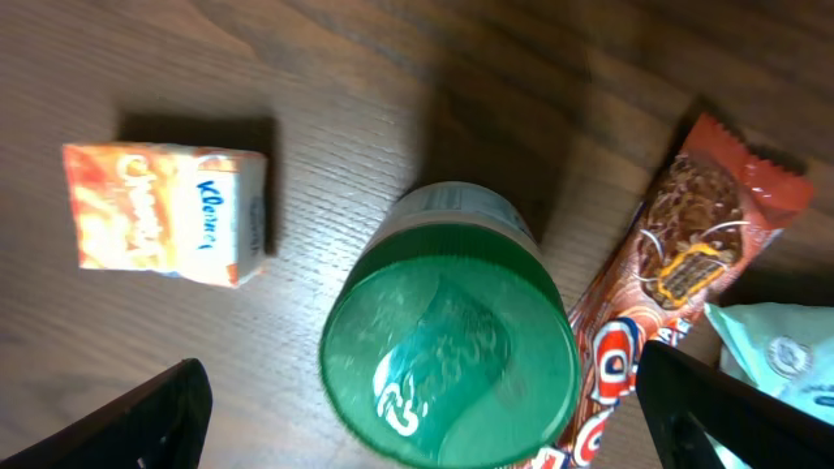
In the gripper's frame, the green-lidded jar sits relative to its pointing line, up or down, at 0.4 centimetres up.
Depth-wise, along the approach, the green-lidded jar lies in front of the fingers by 1.0 centimetres.
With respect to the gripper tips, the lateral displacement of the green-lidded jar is 0.9 centimetres right.
